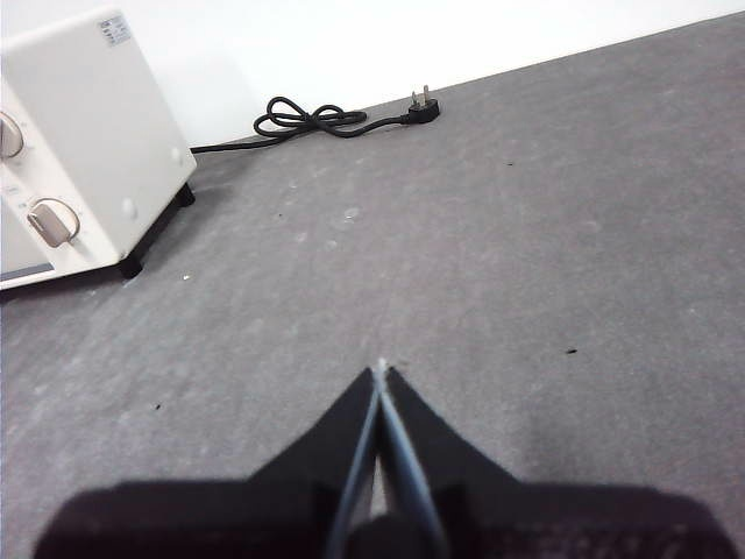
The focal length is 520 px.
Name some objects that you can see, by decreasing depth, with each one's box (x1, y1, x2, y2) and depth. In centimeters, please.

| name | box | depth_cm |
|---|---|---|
| black power cord | [191, 85, 440, 154] | 71.0 |
| white toaster oven | [0, 8, 196, 289] | 44.5 |

